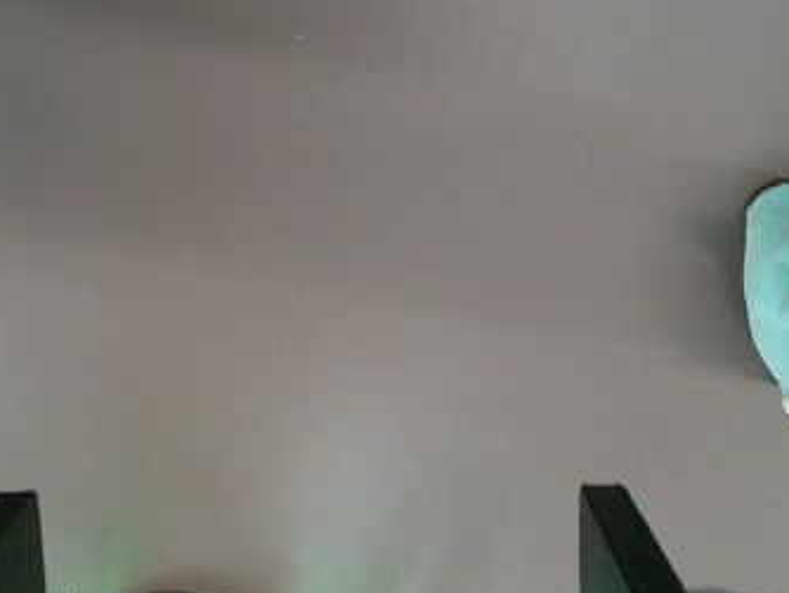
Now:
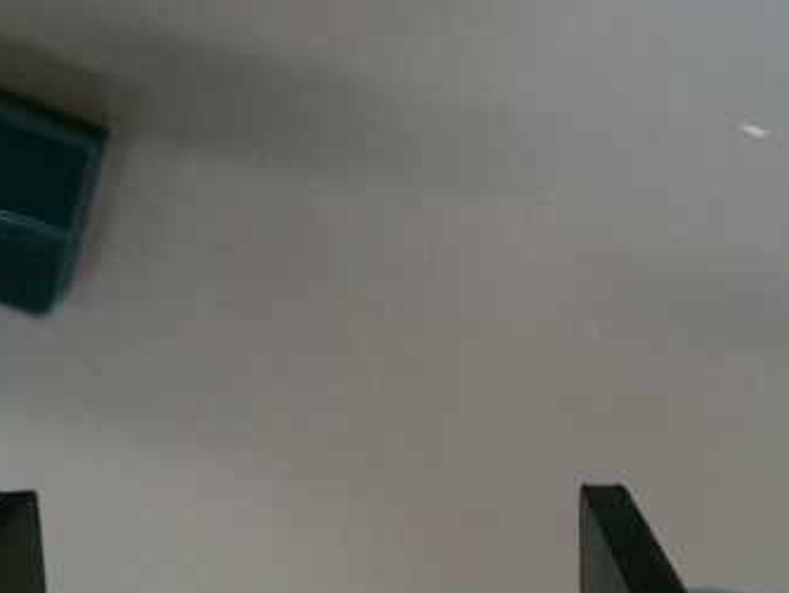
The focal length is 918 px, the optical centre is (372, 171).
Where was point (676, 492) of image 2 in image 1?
[185, 93]
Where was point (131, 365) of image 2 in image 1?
out of view
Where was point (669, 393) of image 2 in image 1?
[158, 0]
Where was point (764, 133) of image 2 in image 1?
out of view
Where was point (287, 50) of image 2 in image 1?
out of view
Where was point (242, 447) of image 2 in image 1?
out of view
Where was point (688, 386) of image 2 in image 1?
out of view
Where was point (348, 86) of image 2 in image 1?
out of view
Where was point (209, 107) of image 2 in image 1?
out of view
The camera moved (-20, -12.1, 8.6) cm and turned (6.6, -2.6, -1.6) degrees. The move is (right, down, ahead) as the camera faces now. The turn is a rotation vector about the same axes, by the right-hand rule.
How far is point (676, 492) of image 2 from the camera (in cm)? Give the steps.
Match in image 1: (185, 93)
Lens distortion: small
Corrected for the turn = (185, 93) rotated by (-6.6, 2.6, 1.6) degrees = (229, 195)
Parallax in x = 229 - 676 = -447 px
Pixels from centre = 229 - 372 = -143 px
Depth = (focal length * move right - pixels from centre * move ahead) / parallax = (918 * (-20) - (-143) * 8.6) / (-447) = (-18360 - (-1229.8)) / (-447) = -17130.2 / (-447) = 38.3 cm
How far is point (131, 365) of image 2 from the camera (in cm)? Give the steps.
Match in image 1: out of view, so can't triangulate
Depth by eye ~ 38.7 cm
